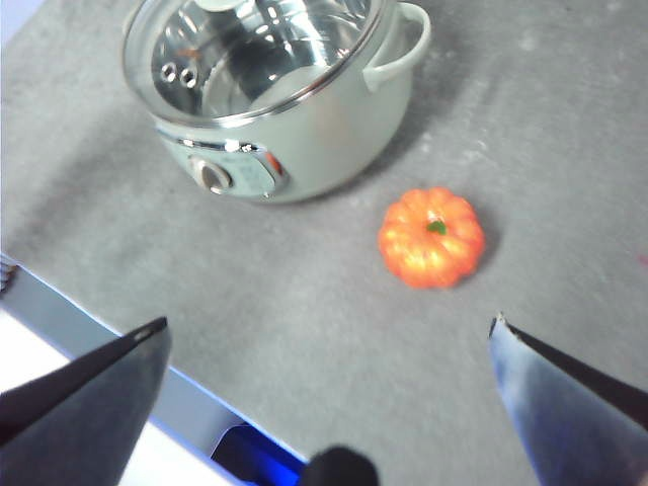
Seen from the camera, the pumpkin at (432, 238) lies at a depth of 14 inches.
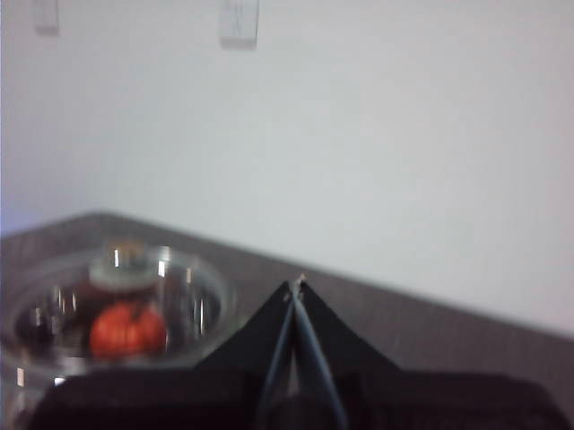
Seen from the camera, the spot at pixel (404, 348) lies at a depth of 25 inches.
